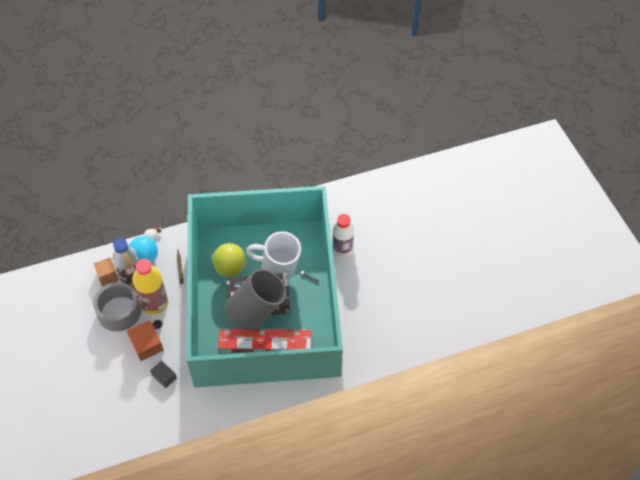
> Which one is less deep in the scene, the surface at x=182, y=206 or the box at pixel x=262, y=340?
the box at pixel x=262, y=340
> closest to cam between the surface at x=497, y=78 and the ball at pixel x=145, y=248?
the ball at pixel x=145, y=248
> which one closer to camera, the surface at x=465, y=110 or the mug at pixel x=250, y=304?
the mug at pixel x=250, y=304
